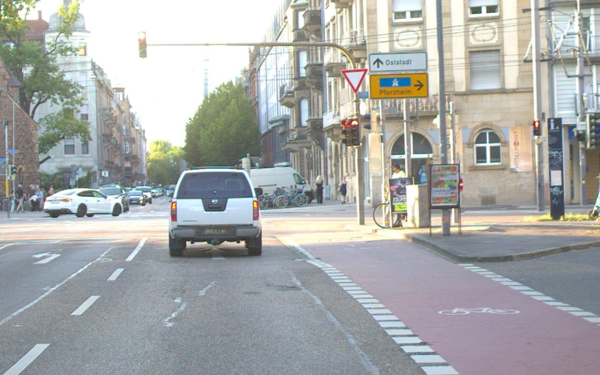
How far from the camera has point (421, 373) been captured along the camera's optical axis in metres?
11.3

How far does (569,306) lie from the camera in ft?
54.5

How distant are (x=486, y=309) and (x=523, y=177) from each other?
58.1m

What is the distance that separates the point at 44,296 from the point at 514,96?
57.0 m

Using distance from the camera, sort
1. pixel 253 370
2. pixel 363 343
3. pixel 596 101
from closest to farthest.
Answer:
1. pixel 253 370
2. pixel 363 343
3. pixel 596 101

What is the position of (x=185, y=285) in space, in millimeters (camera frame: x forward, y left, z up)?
(20539, 1568, -1328)

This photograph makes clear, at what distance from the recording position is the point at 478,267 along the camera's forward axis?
22896 millimetres

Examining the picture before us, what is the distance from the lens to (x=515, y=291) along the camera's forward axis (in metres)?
18.6

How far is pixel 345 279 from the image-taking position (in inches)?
834

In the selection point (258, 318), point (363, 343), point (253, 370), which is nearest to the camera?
point (253, 370)

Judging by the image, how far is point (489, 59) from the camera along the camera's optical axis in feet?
245

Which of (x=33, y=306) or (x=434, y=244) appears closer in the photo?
(x=33, y=306)

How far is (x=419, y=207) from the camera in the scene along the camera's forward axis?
133 feet

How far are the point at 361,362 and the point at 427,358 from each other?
0.61 m

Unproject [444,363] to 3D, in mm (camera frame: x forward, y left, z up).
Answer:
(11868, -1141, -1384)

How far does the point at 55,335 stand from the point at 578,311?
5567mm

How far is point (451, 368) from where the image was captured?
452 inches

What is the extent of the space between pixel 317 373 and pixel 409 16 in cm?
6568

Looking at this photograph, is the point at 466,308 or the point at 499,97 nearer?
the point at 466,308

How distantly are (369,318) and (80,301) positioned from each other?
14.3 ft

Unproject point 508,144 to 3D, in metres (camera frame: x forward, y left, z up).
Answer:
(79.50, -11.07, 2.24)

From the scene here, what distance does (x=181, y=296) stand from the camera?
739 inches

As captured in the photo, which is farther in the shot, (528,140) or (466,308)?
(528,140)
